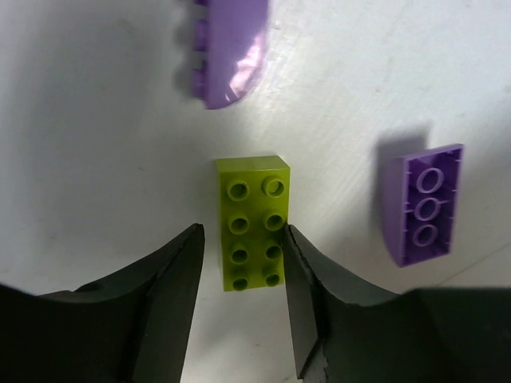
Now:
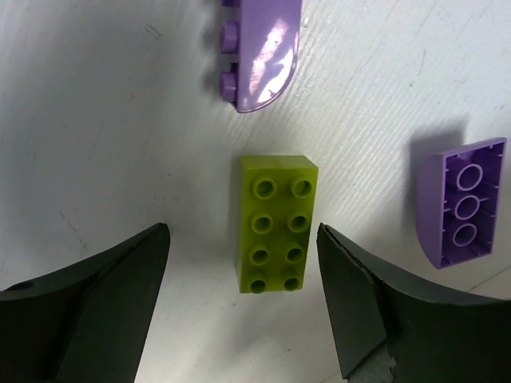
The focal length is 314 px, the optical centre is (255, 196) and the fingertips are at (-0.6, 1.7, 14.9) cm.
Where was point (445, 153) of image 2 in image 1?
[407, 156]
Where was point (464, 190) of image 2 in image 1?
[424, 192]
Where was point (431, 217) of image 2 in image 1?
[394, 217]
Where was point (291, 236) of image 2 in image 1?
[267, 235]
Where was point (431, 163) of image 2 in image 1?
[395, 165]
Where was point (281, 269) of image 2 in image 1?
[261, 266]
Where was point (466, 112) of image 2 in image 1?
[430, 119]
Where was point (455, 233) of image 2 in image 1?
[416, 233]
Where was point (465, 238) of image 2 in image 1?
[425, 239]
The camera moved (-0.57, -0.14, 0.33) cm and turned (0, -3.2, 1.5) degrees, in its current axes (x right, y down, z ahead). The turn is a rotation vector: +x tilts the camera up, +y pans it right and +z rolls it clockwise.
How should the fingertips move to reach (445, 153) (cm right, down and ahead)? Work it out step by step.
Same point in image 1: (407, 156)
Lens distortion: small, but the point shifts too little to triangulate reliably
Depth ≈ 13.6 cm
Right of the camera = (x - centre x) × depth / focal length = (445 - 255) × 13.6 / 314 = 8.2 cm
Down from the camera = (y - centre y) × depth / focal length = (153 - 196) × 13.6 / 314 = -1.9 cm
From the fingertips = (right, down, depth) - fingertips = (8.2, -1.9, 13.6) - (-0.6, 1.7, 14.9) = (8.8, -3.6, -1.3) cm
Would closing now pinch that exact spot? no
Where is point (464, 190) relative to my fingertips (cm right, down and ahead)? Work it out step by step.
Same point in image 1: (424, 192)
Lens distortion: small
Corrected for the turn = (424, 192) rotated by (0, 3.2, -1.5) degrees = (447, 187)
Disparity in x = 447 - 464 = -17 px
Pixels from centre = 447 - 255 = 192 px
Depth = (focal length × move right - pixels from centre × move ahead) / disparity = (314 × (-0.57) - 192 × 0.33) / (-17) = (-178.98 - 63.36) / (-17) = -242.34 / (-17) = 14.3 cm
Right of the camera ≈ 9.7 cm
Down from the camera ≈ -0.3 cm
From the fingertips = (right, down, depth) - fingertips = (9.7, -0.3, 14.3) - (-0.6, 1.7, 14.9) = (10.3, -2.0, -0.6) cm
Would closing now pinch that exact spot? no
